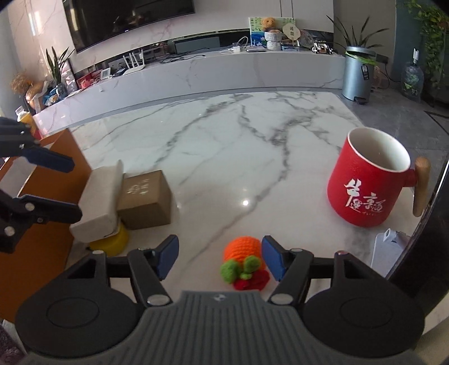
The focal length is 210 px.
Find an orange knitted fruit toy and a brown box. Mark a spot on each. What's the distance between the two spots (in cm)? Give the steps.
Orange knitted fruit toy: pixel (243, 252), depth ≈ 17.6 cm
Brown box: pixel (146, 200), depth ≈ 23.0 cm
Offset across the image ≈ 11.2 cm
Depth offset = 23.0 − 17.6 = 5.4 cm
Straight-line distance = √(offset across the image² + depth offset²) = √(11.2² + 5.4²) = 12.4 cm
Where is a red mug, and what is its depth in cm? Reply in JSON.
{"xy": [370, 182], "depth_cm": 16.7}
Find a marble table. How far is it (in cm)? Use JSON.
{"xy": [238, 140], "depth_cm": 36.1}
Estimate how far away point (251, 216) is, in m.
0.25
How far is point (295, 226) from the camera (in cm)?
23.3
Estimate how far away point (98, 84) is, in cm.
151.0
